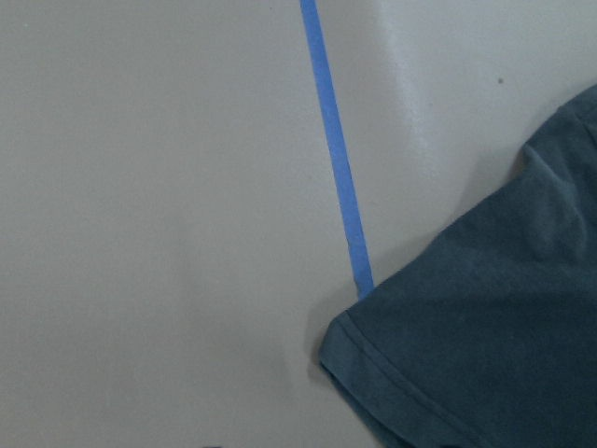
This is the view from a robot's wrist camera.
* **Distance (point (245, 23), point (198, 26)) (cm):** 2.8
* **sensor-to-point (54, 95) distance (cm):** 22.8
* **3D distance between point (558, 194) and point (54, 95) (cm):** 28.6
